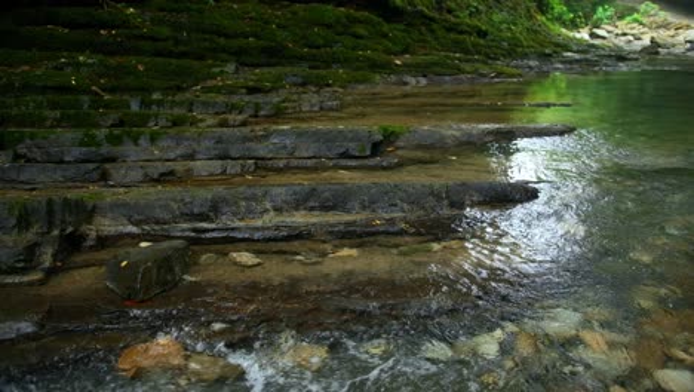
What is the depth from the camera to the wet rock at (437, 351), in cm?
311.5
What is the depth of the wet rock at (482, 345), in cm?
315.2
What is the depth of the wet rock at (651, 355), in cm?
311.1
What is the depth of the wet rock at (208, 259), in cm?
409.8
